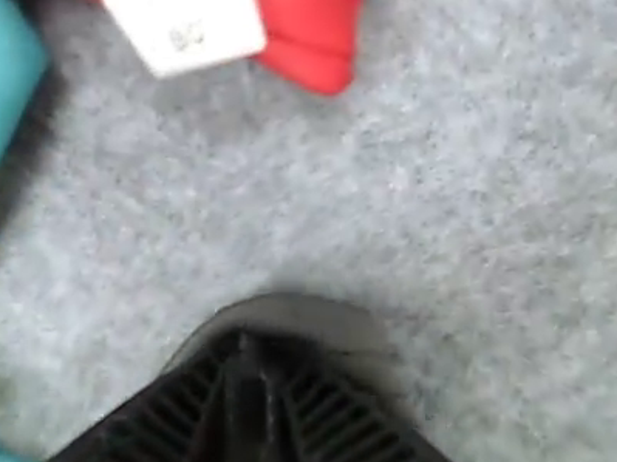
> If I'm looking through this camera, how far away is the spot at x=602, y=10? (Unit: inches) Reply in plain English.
From the viewpoint of this photo, the spot at x=602, y=10 is 4.4 in away.
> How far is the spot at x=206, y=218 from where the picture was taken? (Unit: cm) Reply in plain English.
In camera coordinates, the spot at x=206, y=218 has a depth of 11.8 cm.
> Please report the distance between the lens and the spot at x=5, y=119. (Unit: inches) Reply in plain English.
Looking through the camera, the spot at x=5, y=119 is about 4.0 in away.
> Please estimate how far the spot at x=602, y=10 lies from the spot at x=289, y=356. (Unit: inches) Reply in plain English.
The spot at x=289, y=356 lies at a distance from the spot at x=602, y=10 of about 2.9 in.
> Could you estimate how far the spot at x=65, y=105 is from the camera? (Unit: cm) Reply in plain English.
The spot at x=65, y=105 has a depth from the camera of 11.1 cm.
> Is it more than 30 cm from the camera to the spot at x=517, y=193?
no
